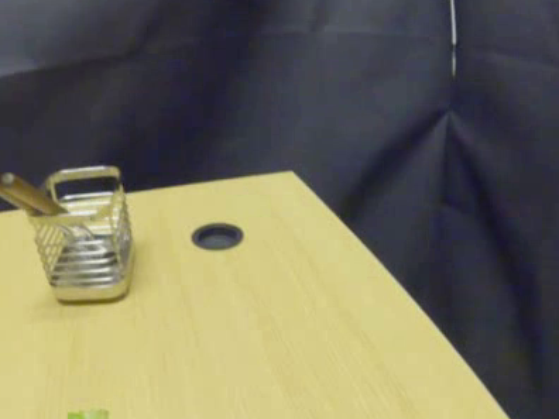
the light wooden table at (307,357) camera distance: 33.2 cm.
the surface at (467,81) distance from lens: 72.4 cm.
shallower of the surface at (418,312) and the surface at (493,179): The surface at (418,312).
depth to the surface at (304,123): 79.3 cm.
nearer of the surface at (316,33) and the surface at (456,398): The surface at (456,398).
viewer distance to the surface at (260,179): 65.3 cm.
